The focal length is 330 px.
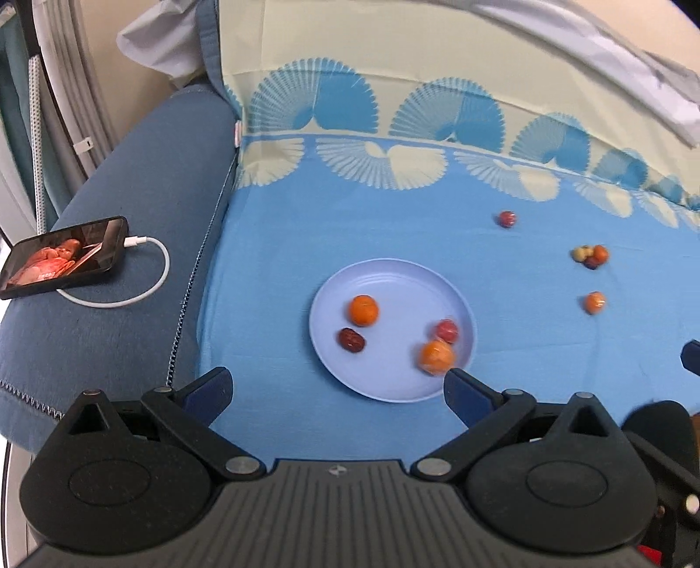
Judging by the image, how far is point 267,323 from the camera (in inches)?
15.46

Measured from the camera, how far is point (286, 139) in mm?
611

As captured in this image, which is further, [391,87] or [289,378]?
[391,87]

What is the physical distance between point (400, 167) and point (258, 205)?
29.2cm

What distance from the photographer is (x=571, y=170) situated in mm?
672

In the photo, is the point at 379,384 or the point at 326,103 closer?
the point at 379,384

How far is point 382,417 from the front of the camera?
0.328m

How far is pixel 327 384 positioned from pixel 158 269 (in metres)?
0.215

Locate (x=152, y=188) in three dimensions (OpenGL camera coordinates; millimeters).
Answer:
(-232, 127, -339)

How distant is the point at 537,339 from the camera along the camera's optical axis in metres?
0.389

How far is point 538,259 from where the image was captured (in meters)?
0.483

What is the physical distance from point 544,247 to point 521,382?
0.280 m

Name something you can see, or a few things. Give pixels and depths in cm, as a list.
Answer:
- single orange fruit (594, 303): 40.2 cm
- pale blue plate (394, 271): 43.6 cm
- dark wrinkled date (351, 340): 36.5 cm
- phone (66, 258): 22.5 cm
- lone red fruit (506, 219): 51.5 cm
- blue cloth (394, 227): 51.5 cm

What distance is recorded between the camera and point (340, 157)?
0.619m

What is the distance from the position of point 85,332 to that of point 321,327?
0.258m

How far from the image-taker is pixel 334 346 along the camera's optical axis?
37.3 centimetres

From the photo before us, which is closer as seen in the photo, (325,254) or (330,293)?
(330,293)

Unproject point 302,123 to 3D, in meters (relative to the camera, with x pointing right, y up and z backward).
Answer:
(-0.077, 0.342, -0.598)
